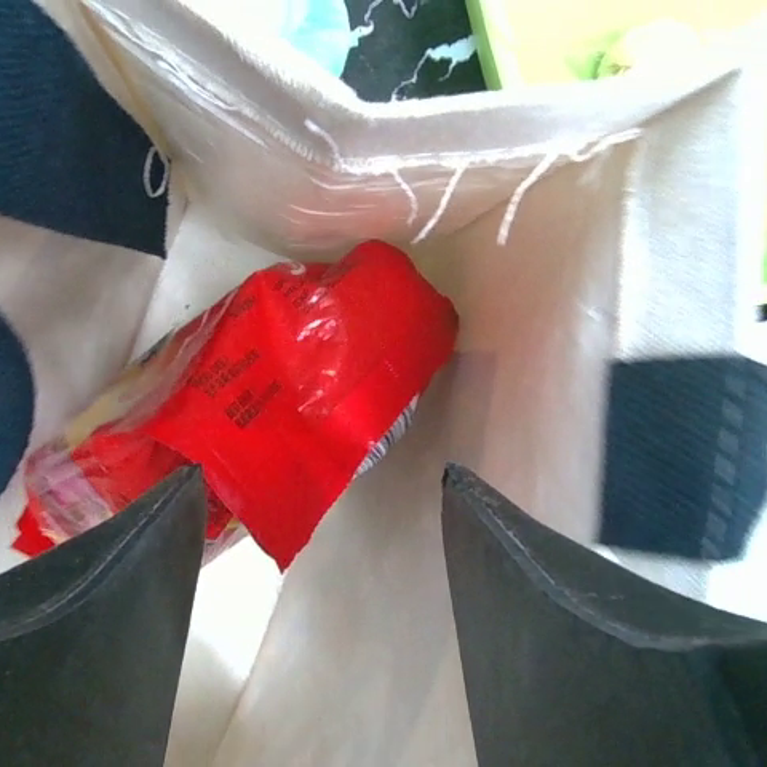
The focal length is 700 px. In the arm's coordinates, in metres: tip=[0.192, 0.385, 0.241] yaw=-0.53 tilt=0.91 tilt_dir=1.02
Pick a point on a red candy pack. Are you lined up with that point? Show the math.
Red candy pack: at (270, 395)
Spot straight below the gripper: (295, 461)
Gap right in the image: about -0.007 m
Gap up in the image: about 0.018 m
Image right, in the arm's axes = (cos(yaw), sin(yaw)) = (cos(-0.53), sin(-0.53)) = (0.863, -0.506)
Image up, in the arm's axes = (-sin(yaw), cos(yaw)) = (0.506, 0.863)
Move = gap right * image right + gap up * image up = -0.007 * (0.863, -0.506) + 0.018 * (0.506, 0.863) = (0.003, 0.019) m
Goal = tip + move = (0.192, 0.385) + (0.003, 0.019) = (0.195, 0.404) m
Length of the move = sqrt(0.003^2 + 0.019^2) = 0.019 m
Lined up (within 0.02 m)? 0.019 < 0.02, so yes
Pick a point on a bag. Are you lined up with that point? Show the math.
Bag: at (641, 195)
Spot straight below the gripper: (295, 461)
Gap right in the image: about 0.066 m
Gap up in the image: about 0.054 m
Image right, in the arm's axes = (cos(yaw), sin(yaw)) = (cos(-0.53), sin(-0.53)) = (0.863, -0.506)
Image up, in the arm's axes = (-sin(yaw), cos(yaw)) = (0.506, 0.863)
Move = gap right * image right + gap up * image up = 0.066 * (0.863, -0.506) + 0.054 * (0.506, 0.863) = (0.084, 0.013) m
Goal = tip + move = (0.192, 0.385) + (0.084, 0.013) = (0.276, 0.398) m
Length of the move = sqrt(0.084^2 + 0.013^2) = 0.085 m
Lined up (within 0.02 m)? 0.085 >= 0.02, so no
